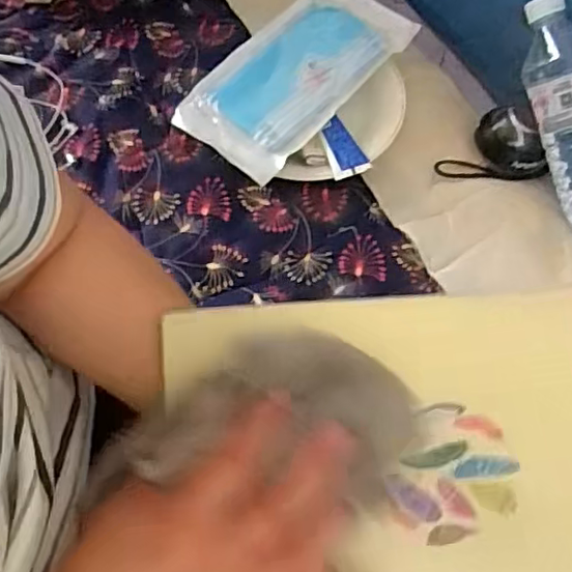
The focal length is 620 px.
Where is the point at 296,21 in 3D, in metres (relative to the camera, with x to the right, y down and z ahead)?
(0.011, -0.287, 0.663)

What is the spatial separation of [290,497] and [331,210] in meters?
0.366

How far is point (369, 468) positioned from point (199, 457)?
0.080 m

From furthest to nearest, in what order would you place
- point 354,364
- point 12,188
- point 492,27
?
point 492,27
point 354,364
point 12,188

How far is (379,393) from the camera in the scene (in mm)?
326

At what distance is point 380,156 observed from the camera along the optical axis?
24.32 inches

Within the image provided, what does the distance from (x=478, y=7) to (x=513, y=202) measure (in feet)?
0.831

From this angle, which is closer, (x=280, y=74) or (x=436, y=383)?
(x=436, y=383)

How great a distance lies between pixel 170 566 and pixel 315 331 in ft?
0.437

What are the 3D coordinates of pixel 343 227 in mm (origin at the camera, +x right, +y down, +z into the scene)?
(55, -57, 597)

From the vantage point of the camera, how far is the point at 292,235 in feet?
1.954

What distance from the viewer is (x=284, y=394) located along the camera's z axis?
30.6 centimetres

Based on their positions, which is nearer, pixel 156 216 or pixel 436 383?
pixel 436 383

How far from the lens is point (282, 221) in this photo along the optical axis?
0.602m

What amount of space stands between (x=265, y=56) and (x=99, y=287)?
397mm

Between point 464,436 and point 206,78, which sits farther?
point 206,78

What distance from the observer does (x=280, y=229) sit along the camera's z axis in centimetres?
59.9

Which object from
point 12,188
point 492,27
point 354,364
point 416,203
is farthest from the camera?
point 492,27

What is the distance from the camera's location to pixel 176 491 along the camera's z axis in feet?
0.921

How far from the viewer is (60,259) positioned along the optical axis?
34.0cm

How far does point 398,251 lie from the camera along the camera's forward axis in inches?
22.73

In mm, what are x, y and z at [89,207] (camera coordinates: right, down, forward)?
(-117, -47, 366)

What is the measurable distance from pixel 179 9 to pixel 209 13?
4.2 cm
